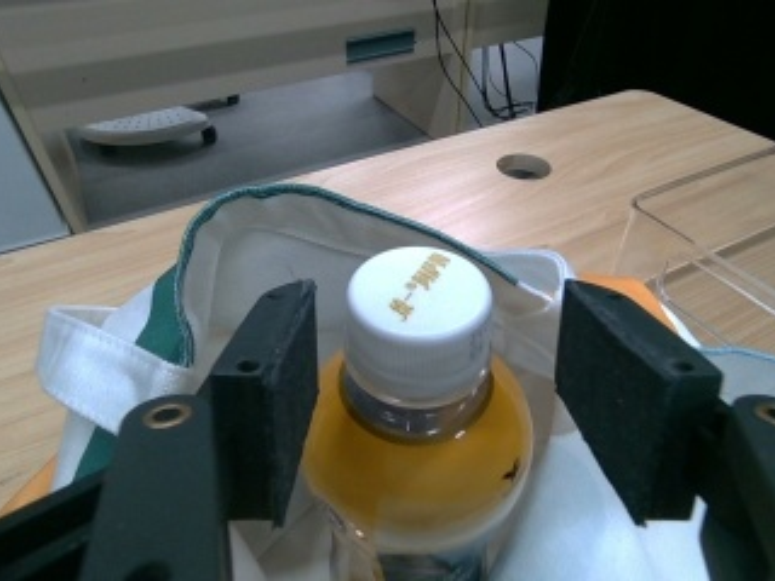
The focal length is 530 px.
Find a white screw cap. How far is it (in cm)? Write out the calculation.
Position in the image: (420, 296)
Endpoints: (347, 326), (488, 326)
Apparent size = 488 − 347 = 141 px
Real size ≈ 2.7 cm
Depth = focal length × real size ÷ apparent size = 530 × 2.7 ÷ 141 = 10.1 cm
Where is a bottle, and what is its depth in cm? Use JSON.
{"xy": [420, 434], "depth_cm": 11.1}
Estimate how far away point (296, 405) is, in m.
0.084
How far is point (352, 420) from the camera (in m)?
0.107
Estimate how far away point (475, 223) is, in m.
0.411
